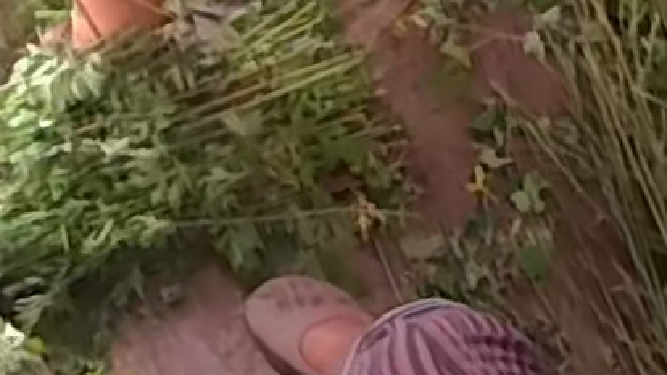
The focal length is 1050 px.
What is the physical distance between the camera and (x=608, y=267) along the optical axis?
3.195 feet

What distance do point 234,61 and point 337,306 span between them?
0.272 m

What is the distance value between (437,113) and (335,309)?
255mm

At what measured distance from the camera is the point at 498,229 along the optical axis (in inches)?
40.32

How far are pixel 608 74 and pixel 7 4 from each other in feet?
2.144

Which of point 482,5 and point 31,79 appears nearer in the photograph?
point 31,79

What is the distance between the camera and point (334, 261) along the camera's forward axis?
40.41 inches

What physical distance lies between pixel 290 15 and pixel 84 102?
0.238 metres

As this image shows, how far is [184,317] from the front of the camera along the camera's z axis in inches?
39.80

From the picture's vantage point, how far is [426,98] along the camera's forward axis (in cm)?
110.3

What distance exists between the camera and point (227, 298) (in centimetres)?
101.4

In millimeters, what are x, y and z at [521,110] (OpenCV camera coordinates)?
(195, -80, 1074)

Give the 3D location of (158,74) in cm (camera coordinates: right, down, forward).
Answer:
(-16.4, -10.7, 100.4)

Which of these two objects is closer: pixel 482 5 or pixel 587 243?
pixel 587 243

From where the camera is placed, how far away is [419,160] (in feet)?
3.491

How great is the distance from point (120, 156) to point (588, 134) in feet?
1.505

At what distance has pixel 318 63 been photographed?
102.9 centimetres

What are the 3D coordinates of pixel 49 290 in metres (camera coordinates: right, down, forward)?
(-0.257, 0.093, 0.980)

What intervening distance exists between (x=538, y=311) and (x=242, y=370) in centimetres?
28.3

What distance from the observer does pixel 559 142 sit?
1054 mm
